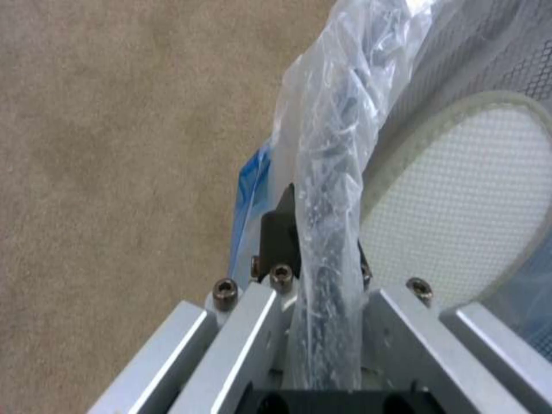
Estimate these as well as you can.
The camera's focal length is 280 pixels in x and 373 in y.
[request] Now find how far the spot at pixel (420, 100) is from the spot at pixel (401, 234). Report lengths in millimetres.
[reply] 68 mm
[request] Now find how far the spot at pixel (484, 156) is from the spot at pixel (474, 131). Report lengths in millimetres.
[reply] 16 mm
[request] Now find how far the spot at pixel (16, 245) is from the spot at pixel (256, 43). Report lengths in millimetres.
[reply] 506 mm
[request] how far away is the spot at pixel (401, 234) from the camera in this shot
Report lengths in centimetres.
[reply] 19.4 cm
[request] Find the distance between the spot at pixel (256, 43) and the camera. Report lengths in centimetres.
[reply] 62.6 cm
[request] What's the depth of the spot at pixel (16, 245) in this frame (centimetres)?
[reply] 37.8 cm
